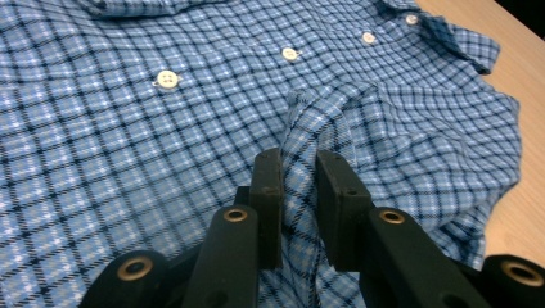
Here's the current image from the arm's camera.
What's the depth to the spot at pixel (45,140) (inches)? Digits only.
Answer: 4.5
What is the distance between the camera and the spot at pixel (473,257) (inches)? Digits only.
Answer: 5.0
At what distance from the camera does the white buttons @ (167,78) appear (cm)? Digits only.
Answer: 14.5
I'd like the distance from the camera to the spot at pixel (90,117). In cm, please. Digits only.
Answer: 12.4
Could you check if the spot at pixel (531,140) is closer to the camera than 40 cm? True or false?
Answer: True.
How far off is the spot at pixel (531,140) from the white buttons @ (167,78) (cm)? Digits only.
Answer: 28.9
